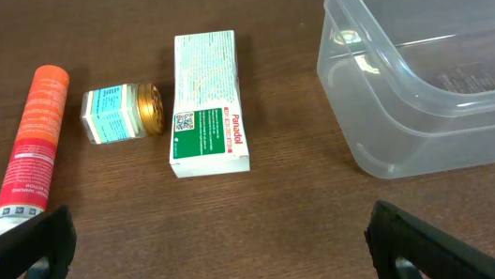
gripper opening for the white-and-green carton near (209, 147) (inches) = 1.8
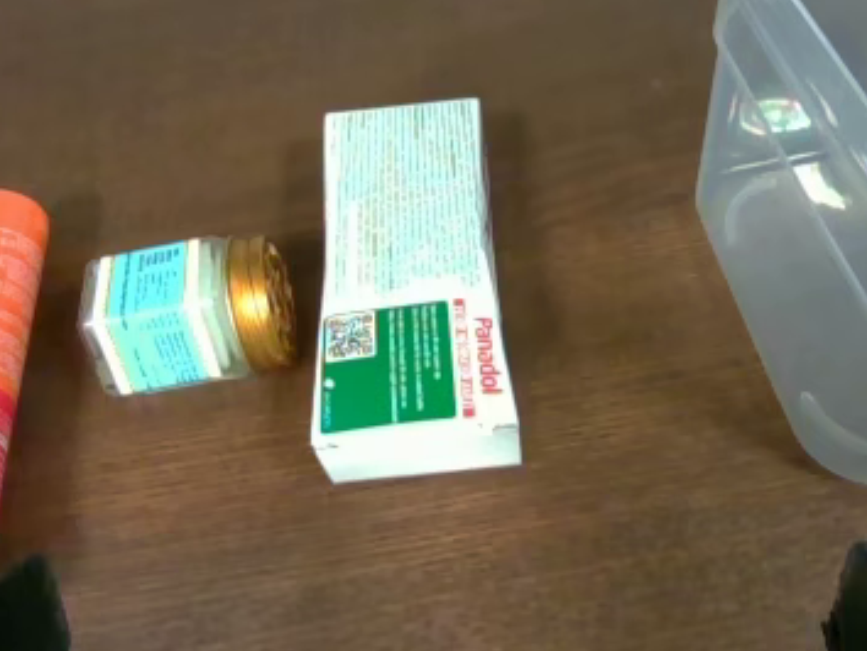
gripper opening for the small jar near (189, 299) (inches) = 1.5
